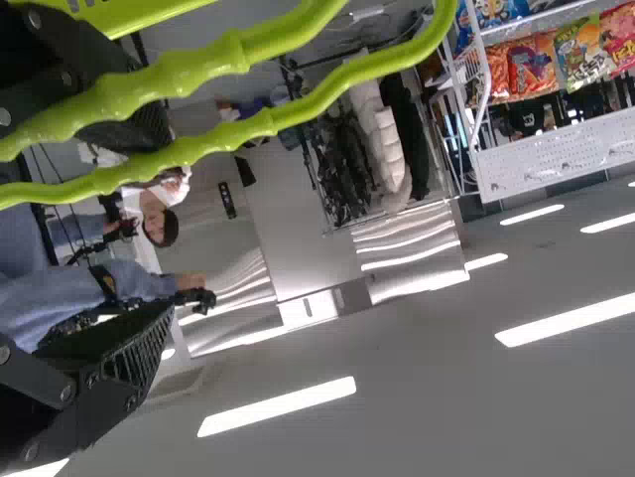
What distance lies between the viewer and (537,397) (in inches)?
88.09

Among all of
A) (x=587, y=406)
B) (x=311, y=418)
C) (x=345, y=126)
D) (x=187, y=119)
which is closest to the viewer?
(x=587, y=406)

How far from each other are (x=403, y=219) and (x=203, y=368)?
2720 mm

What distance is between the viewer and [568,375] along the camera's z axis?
2.356m

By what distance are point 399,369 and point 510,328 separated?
0.981 metres

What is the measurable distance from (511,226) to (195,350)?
553.7cm

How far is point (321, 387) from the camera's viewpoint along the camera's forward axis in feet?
9.990

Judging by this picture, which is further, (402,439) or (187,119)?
(187,119)

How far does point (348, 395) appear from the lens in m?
2.858

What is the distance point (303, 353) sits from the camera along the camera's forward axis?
12.835 feet

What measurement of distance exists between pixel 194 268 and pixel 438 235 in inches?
94.58

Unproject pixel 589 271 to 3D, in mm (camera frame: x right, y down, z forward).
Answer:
(2710, 368, 3830)

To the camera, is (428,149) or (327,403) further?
(428,149)

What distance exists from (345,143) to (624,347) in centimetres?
235.5

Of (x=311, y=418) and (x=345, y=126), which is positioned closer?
(x=311, y=418)

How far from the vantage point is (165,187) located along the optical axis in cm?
193.9

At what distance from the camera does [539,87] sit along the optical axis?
1390 millimetres

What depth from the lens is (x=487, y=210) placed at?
26.607 feet

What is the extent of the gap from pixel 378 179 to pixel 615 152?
7.240ft

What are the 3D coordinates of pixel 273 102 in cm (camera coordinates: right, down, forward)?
(-44.3, -134.5, 397.4)

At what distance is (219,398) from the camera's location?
3470 mm

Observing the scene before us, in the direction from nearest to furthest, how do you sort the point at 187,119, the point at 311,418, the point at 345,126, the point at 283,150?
the point at 311,418, the point at 345,126, the point at 187,119, the point at 283,150

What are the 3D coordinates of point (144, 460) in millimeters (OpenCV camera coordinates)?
(-1270, 1664, 2844)
